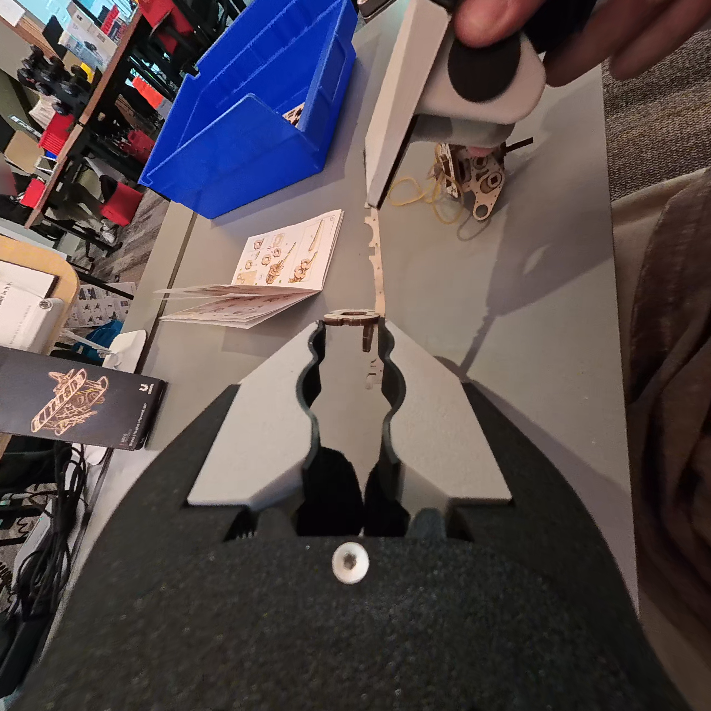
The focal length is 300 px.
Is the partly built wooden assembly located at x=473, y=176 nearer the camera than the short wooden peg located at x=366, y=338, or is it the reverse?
the short wooden peg
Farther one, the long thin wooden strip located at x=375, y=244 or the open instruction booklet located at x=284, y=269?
the open instruction booklet
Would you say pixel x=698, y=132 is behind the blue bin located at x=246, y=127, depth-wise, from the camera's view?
yes
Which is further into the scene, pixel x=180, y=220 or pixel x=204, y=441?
pixel x=180, y=220
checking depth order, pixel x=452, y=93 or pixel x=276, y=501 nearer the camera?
pixel x=276, y=501
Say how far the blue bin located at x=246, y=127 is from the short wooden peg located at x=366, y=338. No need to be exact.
29 centimetres
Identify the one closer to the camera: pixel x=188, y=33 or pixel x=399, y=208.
pixel x=399, y=208
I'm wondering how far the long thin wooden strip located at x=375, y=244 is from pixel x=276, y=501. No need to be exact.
13 centimetres
